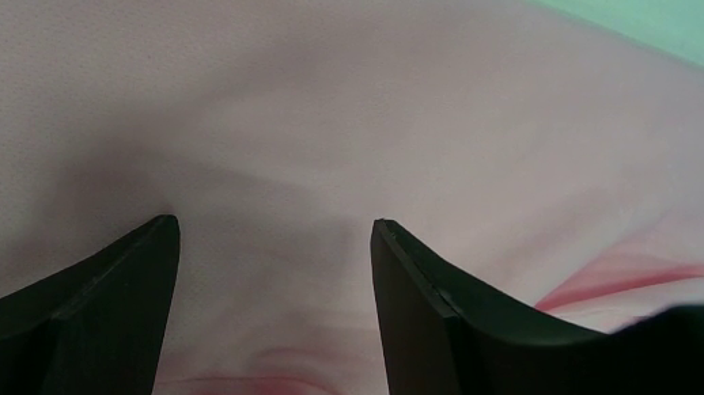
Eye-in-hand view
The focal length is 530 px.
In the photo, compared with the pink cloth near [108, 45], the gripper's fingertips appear lower.
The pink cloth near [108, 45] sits 0.065 m from the gripper's fingertips.
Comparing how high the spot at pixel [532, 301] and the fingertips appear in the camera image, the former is lower.
